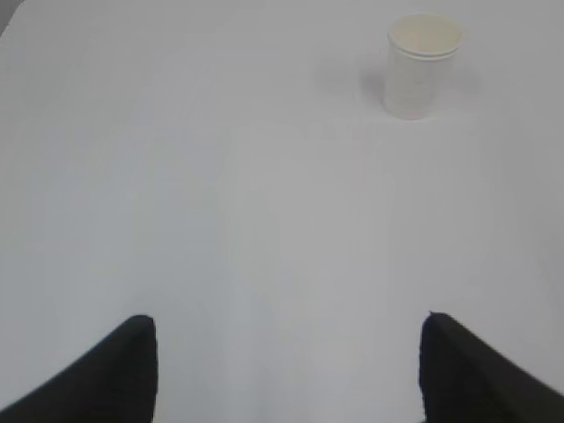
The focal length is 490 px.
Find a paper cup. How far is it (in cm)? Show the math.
Location: (424, 39)
Edge pixels: (388, 53), (443, 77)
Size in the image = √((443 - 388)² + (77 - 53)²) = 60 px
True size ≈ 5.9 cm
Distance = focal length · true size / size in the image = 490 · 5.9 / 60 = 48.2 cm
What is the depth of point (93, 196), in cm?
46.2
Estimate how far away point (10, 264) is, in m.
0.415
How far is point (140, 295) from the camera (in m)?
0.397
